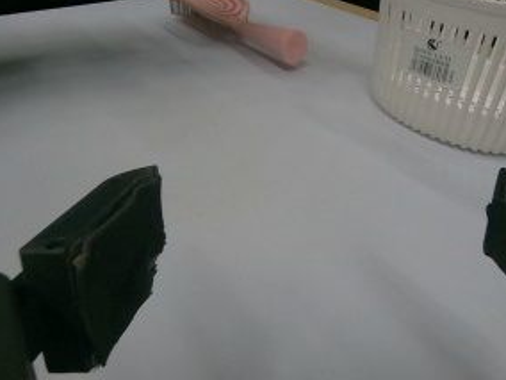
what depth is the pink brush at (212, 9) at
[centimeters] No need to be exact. That's 44 centimeters.
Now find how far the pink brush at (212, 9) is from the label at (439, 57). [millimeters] Best guess: 280 millimeters.
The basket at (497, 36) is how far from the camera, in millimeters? Its depth is about 222 millimeters.
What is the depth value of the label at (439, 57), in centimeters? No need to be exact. 25 centimeters from the camera.
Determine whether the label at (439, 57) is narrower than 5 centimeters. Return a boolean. True
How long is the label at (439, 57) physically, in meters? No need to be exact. 0.04 meters or so.
